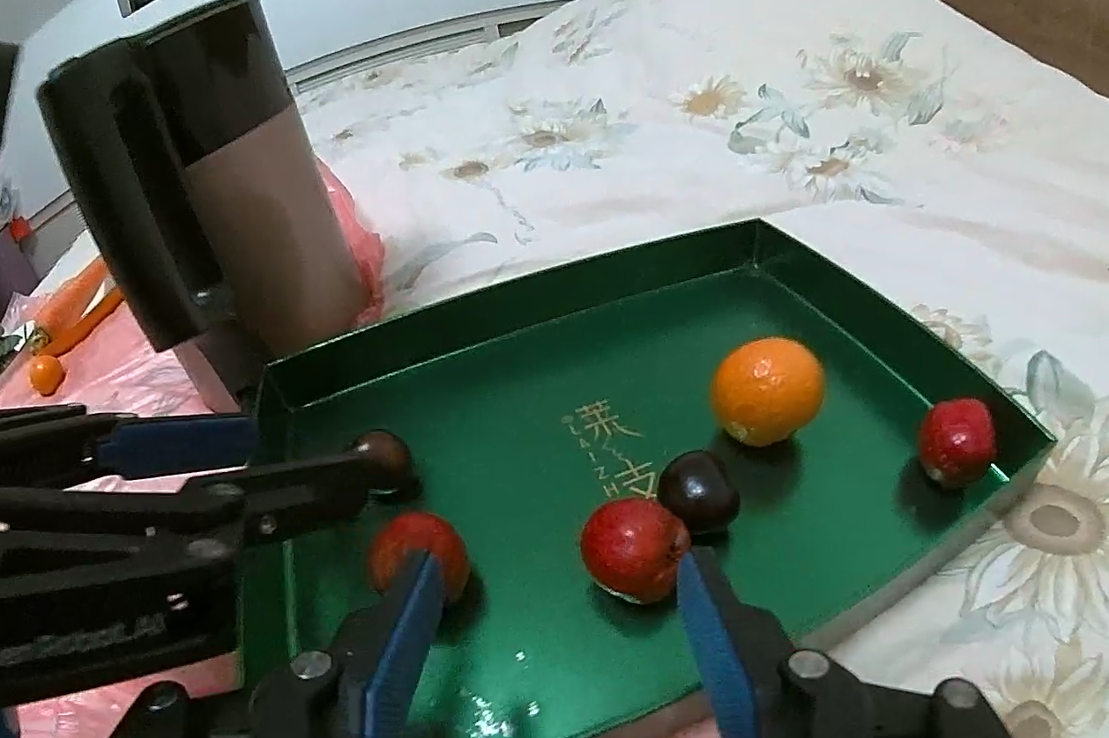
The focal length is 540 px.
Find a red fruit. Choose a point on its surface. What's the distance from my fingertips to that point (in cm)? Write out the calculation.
Where the fingertips would meet: at (564, 567), depth ≈ 12.9 cm
Red fruit: at (636, 541), depth ≈ 15.4 cm
Ahead = object depth − fingertip depth = 15.4 − 12.9 = 2.5 cm
Right of the fingertips ≈ 2.1 cm
Down from the fingertips ≈ -0.1 cm
Distance = √(ahead² + right² + down²) = √(2.5² + 2.1² + (-0.1)²) = 3.3 cm
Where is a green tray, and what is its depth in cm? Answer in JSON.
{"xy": [538, 397], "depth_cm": 25.0}
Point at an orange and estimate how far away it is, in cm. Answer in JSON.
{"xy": [768, 389], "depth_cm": 18.4}
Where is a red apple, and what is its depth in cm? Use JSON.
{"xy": [415, 528], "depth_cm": 16.7}
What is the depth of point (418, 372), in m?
0.275
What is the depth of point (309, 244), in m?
0.278
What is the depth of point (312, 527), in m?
0.118
